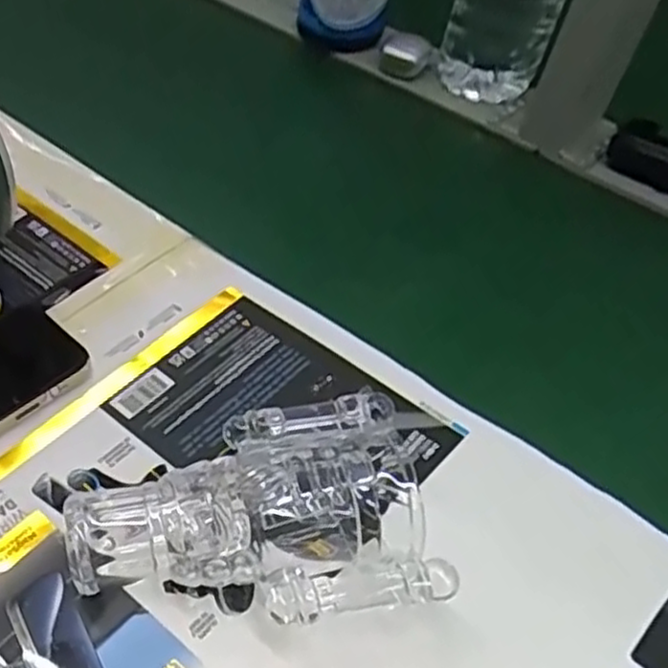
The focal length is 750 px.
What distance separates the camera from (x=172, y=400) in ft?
1.567

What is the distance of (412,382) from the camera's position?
1.688 feet

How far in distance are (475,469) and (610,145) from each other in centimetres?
37.0

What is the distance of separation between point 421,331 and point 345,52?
1.536 feet

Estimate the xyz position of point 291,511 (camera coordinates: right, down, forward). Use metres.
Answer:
(-0.022, 0.090, 0.370)

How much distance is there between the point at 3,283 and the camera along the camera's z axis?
0.526 m

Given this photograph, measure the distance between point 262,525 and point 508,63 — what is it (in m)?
0.559

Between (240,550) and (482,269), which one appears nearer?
(240,550)

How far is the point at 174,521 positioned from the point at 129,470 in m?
0.088

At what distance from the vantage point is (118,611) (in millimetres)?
371

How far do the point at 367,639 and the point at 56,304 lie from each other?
1.013ft

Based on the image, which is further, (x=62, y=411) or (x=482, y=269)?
(x=482, y=269)

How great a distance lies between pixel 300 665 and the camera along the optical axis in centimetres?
37.2

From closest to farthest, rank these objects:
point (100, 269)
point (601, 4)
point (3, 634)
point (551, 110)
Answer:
point (3, 634) → point (100, 269) → point (601, 4) → point (551, 110)

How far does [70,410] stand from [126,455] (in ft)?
0.181

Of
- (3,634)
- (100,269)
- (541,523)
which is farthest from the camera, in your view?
(100,269)

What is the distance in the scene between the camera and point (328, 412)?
435 millimetres

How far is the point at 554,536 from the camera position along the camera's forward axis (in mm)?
456

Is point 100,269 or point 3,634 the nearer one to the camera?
point 3,634

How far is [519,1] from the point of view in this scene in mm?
750

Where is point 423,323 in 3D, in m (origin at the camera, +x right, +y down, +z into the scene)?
(0.118, -0.003, 1.157)

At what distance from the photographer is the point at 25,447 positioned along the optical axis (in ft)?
1.439

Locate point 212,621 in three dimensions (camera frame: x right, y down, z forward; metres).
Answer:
(-0.064, 0.154, 0.378)
